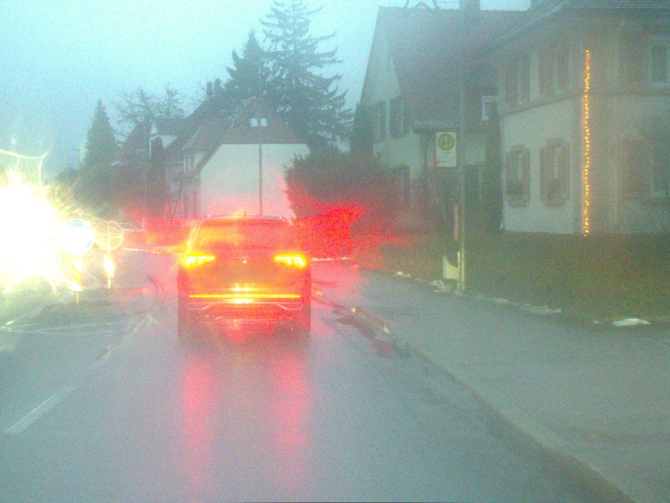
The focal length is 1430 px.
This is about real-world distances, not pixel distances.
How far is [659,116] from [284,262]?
794 inches

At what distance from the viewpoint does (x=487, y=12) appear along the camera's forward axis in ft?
197

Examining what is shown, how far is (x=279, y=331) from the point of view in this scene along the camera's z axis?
18.4m

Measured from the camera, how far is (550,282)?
73.0 feet

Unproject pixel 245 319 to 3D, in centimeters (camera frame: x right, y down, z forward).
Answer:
(-114, 86, 1833)

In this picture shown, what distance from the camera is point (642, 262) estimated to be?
747 inches

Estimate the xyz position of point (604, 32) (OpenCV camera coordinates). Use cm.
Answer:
(677, -545, 3598)

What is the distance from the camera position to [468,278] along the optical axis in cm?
2932

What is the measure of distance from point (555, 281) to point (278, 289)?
5.37 meters

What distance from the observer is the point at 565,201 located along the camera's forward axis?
38495 mm

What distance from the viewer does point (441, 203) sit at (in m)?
55.5

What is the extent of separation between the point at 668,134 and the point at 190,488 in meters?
27.2

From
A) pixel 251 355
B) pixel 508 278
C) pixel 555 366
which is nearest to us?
pixel 555 366

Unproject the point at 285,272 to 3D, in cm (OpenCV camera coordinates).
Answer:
(-64, 27, 1843)

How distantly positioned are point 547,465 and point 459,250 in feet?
65.9

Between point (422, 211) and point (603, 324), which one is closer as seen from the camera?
point (603, 324)

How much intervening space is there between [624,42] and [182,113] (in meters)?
16.0

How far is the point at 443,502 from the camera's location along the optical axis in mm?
7960

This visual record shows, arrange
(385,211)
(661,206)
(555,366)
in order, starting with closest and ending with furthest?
1. (555,366)
2. (661,206)
3. (385,211)

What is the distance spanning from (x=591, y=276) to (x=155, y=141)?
7.89 m

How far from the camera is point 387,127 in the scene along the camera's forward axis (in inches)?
2447

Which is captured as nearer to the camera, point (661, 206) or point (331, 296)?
point (331, 296)

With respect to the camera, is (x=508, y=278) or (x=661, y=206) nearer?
(x=508, y=278)
